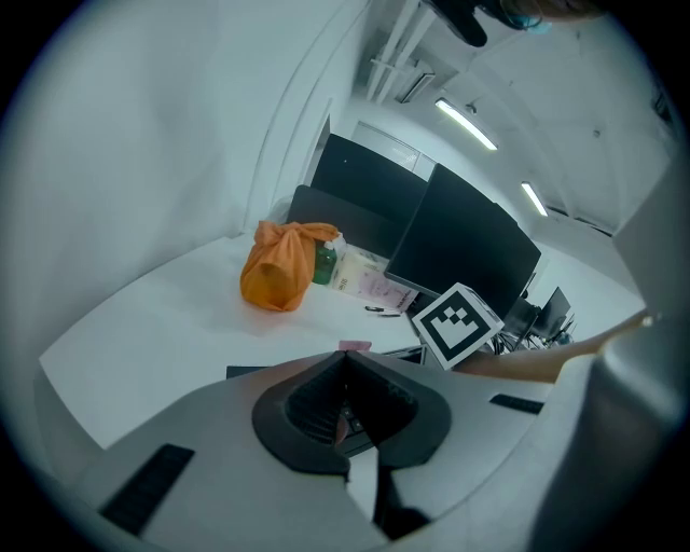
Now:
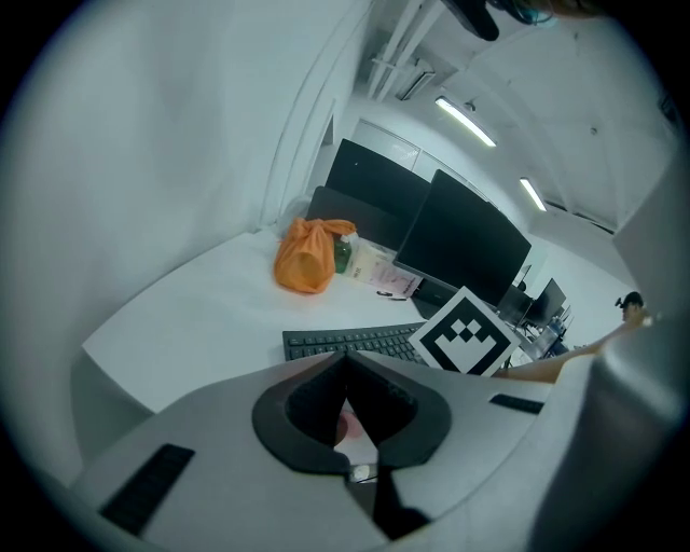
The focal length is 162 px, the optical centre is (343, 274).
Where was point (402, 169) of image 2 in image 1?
[397, 168]
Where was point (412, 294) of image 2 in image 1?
[407, 309]
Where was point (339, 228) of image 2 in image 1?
[318, 232]
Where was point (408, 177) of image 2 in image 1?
[403, 176]
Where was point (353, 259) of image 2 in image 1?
[337, 269]
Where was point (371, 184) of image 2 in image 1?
[362, 184]
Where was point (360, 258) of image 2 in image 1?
[346, 267]
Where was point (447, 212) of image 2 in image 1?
[449, 215]
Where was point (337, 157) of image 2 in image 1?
[325, 154]
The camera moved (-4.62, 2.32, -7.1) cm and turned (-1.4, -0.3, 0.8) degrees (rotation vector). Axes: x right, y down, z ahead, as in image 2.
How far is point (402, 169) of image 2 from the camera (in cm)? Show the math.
Same point in image 1: (397, 168)
Lens distortion: too large to triangulate
Depth ≈ 57.8 cm
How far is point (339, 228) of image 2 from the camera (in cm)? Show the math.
Same point in image 1: (318, 232)
Lens distortion: small
Corrected for the turn = (318, 232) rotated by (1.4, 0.3, -0.8) degrees = (318, 228)
Disparity in x = 318 - 339 = -21 px
Pixels from centre = 318 - 343 = -25 px
Depth = (focal length × move right - pixels from centre × move ahead) / disparity = (162 × (-4.62) - (-25) × (-7.1)) / (-21) = (-748.44 - 177.5) / (-21) = -925.94 / (-21) = 44.1 cm
